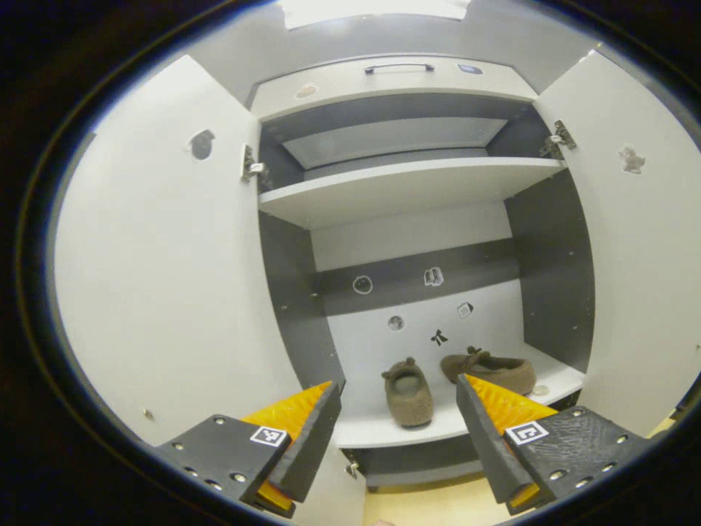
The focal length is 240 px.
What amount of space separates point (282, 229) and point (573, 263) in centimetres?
53.3

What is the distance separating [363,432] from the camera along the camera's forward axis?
1.072 feet

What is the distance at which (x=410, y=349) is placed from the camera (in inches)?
20.92

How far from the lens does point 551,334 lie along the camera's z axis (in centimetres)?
35.5

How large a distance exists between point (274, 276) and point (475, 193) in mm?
422

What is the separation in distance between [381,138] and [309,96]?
0.225 meters

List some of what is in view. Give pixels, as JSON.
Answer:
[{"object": "dark handle", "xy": [429, 67]}]

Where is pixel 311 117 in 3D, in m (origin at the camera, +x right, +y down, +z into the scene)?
(-0.080, -0.281, 0.327)

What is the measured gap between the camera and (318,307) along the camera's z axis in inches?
20.58

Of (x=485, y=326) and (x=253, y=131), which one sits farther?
(x=485, y=326)

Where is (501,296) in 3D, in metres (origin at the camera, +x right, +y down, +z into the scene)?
(0.379, 0.099, 0.497)

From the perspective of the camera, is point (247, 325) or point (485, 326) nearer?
point (247, 325)

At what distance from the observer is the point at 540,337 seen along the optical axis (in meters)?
0.399

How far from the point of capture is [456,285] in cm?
52.0

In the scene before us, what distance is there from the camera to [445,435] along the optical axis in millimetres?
259

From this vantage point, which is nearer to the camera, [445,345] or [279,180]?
[279,180]

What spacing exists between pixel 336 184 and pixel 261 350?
0.251 m

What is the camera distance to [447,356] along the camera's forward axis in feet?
1.559
